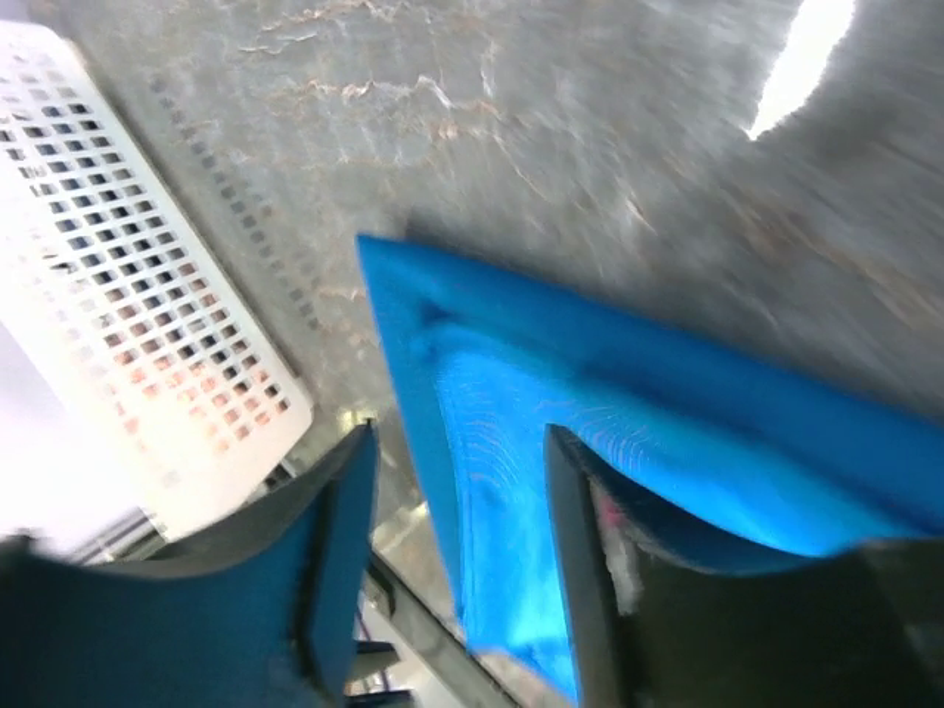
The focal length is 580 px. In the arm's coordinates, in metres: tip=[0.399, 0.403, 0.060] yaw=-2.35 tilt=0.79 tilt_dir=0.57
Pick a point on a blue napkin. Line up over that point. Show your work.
Blue napkin: pixel (620, 428)
Spot straight below the gripper: (523, 388)
Error right in the picture ≈ 0.031 m
Error up in the picture ≈ 0.008 m (measured parallel to the ground, though from here the point appears below the landing spot)
Picture right, in the arm's axes = (cos(yaw), sin(yaw)) = (cos(-2.35), sin(-2.35)) = (-0.703, -0.711)
Picture up, in the arm's axes = (-sin(yaw), cos(yaw)) = (0.711, -0.703)
Move = error right × picture right + error up × picture up = 0.031 × (-0.703, -0.711) + 0.008 × (0.711, -0.703) = (-0.016, -0.028) m
Goal = tip + move = (0.399, 0.403) + (-0.016, -0.028) = (0.383, 0.375) m
Distance to move = √((-0.016)² + (-0.028)²) = 0.032 m
Already lined up (within 0.02 m)? 0.032 ≥ 0.02, so no
